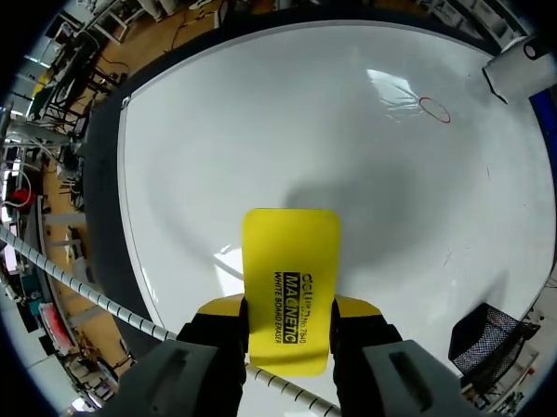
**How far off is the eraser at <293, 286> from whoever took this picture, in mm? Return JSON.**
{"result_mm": 88}

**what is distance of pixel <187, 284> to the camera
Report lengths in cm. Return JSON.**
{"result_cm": 17.3}

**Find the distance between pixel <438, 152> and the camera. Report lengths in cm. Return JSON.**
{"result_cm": 14.3}

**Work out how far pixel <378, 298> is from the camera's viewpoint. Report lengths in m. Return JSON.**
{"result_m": 0.149}

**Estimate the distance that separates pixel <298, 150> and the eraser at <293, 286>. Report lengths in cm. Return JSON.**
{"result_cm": 11.4}

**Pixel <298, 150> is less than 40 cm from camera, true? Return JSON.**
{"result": true}

